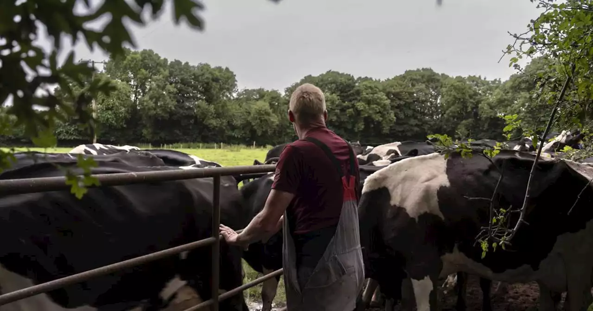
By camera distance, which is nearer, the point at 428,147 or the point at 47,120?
the point at 47,120

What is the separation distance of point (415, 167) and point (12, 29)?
148 inches

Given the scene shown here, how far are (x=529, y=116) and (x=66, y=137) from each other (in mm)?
4298

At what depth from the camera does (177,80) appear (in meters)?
37.0

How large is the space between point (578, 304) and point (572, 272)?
0.28 meters

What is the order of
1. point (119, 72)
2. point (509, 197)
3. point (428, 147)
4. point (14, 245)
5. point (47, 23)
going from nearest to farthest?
1. point (47, 23)
2. point (119, 72)
3. point (14, 245)
4. point (509, 197)
5. point (428, 147)

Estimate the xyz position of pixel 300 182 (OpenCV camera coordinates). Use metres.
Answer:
(0.02, 0.14, 2.23)

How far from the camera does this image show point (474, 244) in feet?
10.8

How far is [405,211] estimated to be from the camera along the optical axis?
3.83 m

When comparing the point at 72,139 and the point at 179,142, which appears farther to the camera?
the point at 179,142

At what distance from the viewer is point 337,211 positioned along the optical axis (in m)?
2.29

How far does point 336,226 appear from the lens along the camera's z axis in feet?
7.54

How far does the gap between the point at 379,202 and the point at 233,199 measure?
52.4 inches

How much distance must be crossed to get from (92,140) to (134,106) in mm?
22281

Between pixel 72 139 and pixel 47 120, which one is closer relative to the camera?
pixel 47 120

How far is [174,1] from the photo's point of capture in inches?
24.9

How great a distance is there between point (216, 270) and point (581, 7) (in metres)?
2.48

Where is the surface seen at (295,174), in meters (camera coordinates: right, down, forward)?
(-0.01, 0.09, 2.20)

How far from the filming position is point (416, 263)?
376 cm

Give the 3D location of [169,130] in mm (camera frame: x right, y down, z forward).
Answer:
(-9965, -1978, 34844)

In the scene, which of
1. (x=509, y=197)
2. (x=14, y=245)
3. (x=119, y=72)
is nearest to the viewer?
(x=119, y=72)

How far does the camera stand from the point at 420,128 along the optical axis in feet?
171

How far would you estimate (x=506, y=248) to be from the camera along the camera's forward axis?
3.68 meters
